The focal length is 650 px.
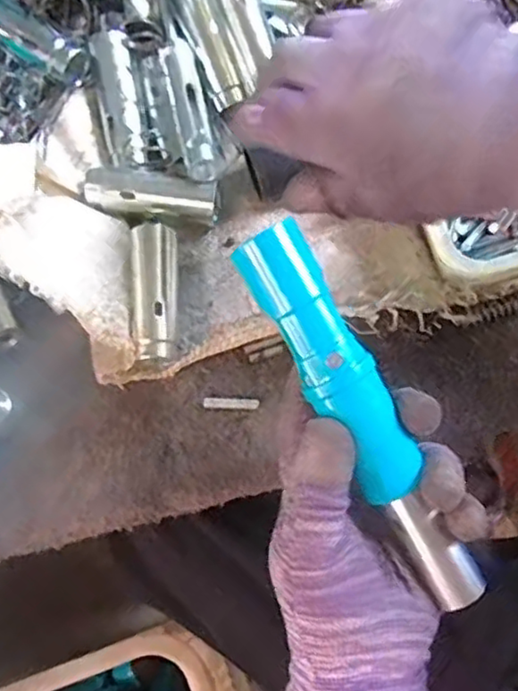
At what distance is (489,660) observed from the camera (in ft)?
1.15

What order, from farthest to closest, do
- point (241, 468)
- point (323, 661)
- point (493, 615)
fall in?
point (493, 615), point (241, 468), point (323, 661)

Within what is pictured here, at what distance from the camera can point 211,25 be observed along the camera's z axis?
38.2 centimetres

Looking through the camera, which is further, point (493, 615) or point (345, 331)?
point (493, 615)

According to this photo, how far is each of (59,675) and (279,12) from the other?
0.54m

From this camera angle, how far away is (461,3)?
25.5cm

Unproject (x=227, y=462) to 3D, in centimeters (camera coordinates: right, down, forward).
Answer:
(-1.6, 6.2, 33.5)

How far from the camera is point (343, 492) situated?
0.840 ft

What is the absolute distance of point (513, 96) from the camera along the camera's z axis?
0.758 ft

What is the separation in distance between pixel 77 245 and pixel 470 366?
0.21 metres

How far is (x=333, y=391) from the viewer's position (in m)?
0.26

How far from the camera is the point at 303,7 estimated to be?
1.239 ft

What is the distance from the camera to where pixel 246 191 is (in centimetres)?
38.5

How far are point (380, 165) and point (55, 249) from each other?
0.17 m

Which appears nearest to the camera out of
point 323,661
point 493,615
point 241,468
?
point 323,661

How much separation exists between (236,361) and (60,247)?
105 mm

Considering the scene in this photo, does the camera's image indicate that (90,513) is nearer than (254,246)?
No

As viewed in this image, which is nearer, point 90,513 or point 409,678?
point 409,678

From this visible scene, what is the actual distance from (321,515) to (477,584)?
3.20 inches

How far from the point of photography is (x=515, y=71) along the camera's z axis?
0.23 metres

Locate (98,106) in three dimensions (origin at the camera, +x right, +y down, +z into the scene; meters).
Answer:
(-0.087, -0.130, 0.382)

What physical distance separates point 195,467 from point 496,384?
16.4cm

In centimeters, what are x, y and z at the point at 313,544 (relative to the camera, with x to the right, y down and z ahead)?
(2.2, 7.9, 24.7)
